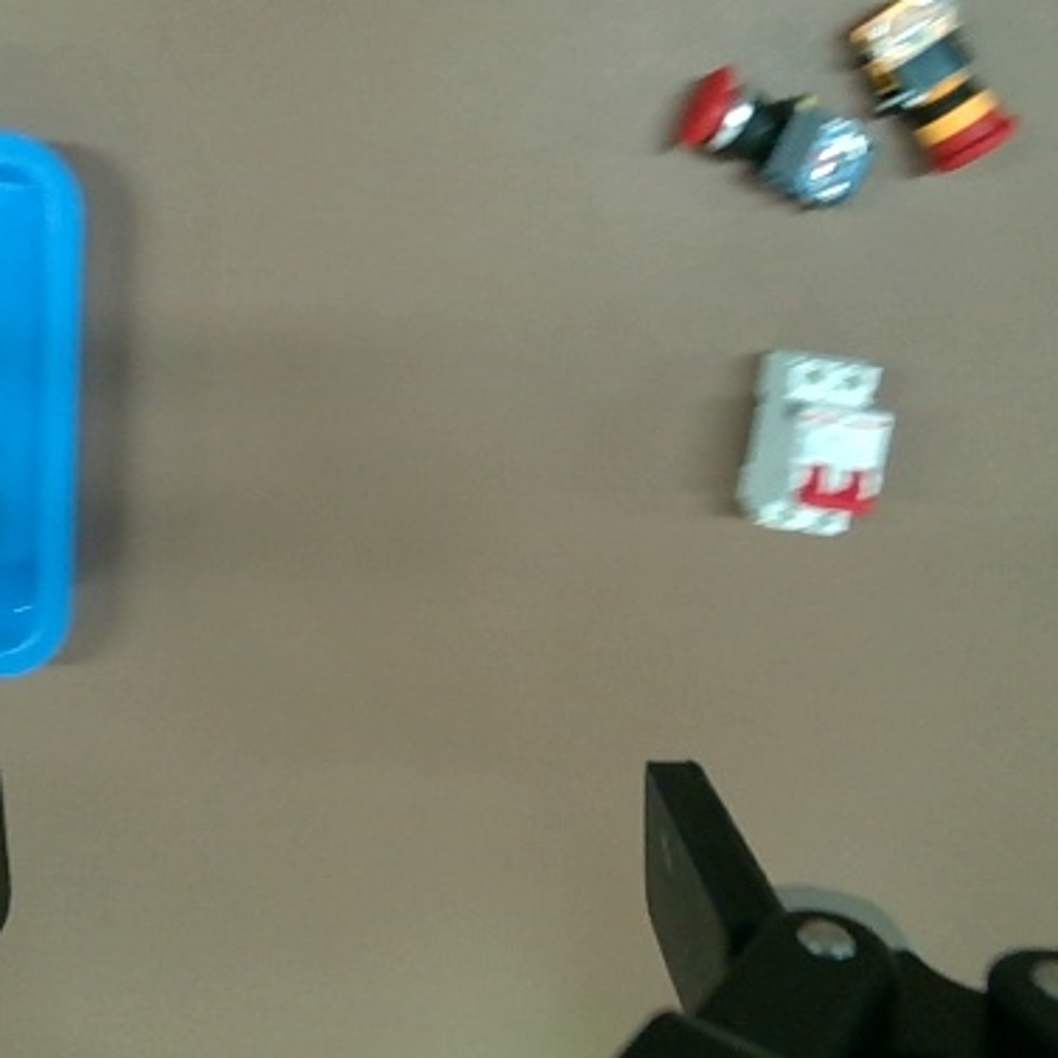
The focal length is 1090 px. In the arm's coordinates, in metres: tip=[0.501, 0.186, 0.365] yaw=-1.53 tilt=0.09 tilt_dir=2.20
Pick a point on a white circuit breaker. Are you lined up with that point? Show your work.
White circuit breaker: at (818, 453)
Where the gripper would land: (421, 386)
Gap right in the picture ≈ 0.171 m
Gap up in the picture ≈ -0.019 m
Picture right, in the arm's axes = (cos(yaw), sin(yaw)) = (cos(-1.53), sin(-1.53)) = (0.041, -0.999)
Picture up, in the arm's axes = (-sin(yaw), cos(yaw)) = (0.999, 0.041)
Move = gap right · picture right + gap up · picture up = 0.171 · (0.041, -0.999) + (-0.019) · (0.999, 0.041) = (-0.012, -0.172) m
Goal = tip + move = (0.501, 0.186) + (-0.012, -0.172) = (0.489, 0.014) m
Distance to move = √((-0.012)² + (-0.172)²) = 0.172 m
Lined up (within 0.02 m)? 0.172 ≥ 0.02, so no
